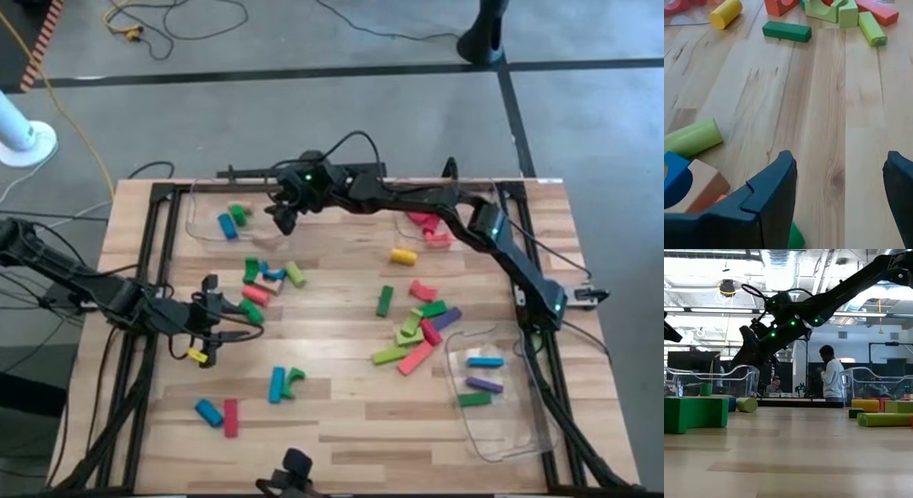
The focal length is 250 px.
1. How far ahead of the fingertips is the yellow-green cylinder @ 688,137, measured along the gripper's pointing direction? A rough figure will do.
13 cm
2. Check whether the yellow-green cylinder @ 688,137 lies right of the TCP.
no
